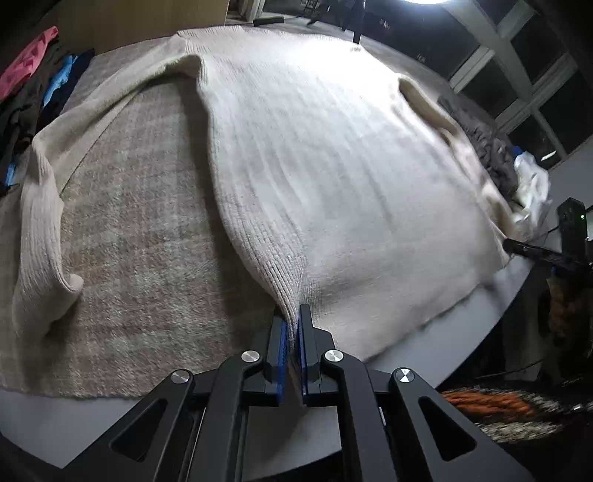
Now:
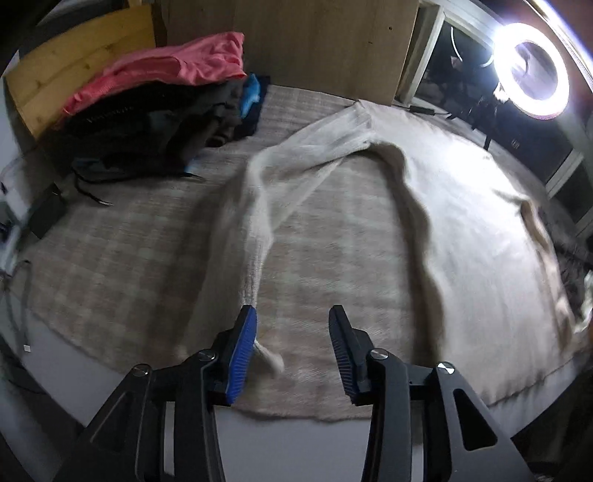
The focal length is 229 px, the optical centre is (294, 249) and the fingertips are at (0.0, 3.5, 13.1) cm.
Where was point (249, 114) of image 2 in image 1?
[51, 100]
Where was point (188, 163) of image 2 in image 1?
[4, 178]
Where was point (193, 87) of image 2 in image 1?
out of view
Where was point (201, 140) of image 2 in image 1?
[10, 151]
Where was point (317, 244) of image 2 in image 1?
[86, 200]
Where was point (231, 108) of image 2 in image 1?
[28, 107]
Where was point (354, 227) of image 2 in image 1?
[128, 162]
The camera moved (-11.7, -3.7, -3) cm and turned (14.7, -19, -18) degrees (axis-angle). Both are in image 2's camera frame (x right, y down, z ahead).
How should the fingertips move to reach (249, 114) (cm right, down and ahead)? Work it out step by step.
Match in image 1: (51, 100)
Lens distortion: too large to triangulate
Estimated depth ≈ 26.4 cm
Right of the camera ≈ -6.0 cm
Down from the camera ≈ -18.2 cm
Offset = (right, down, depth) − fingertips = (-6.0, -18.2, 26.4) − (0.0, 3.5, 13.1) = (-6.0, -21.7, 13.3) cm
If I closed now, would that point be between the fingertips? no
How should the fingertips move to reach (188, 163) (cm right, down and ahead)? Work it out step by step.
Match in image 1: (4, 178)
Lens distortion: too large to triangulate
Estimated depth ≈ 21.3 cm
Right of the camera ≈ -11.4 cm
Down from the camera ≈ -9.2 cm
Offset = (right, down, depth) − fingertips = (-11.4, -9.2, 21.3) − (0.0, 3.5, 13.1) = (-11.4, -12.7, 8.2) cm
If I closed now, would that point be between the fingertips? no
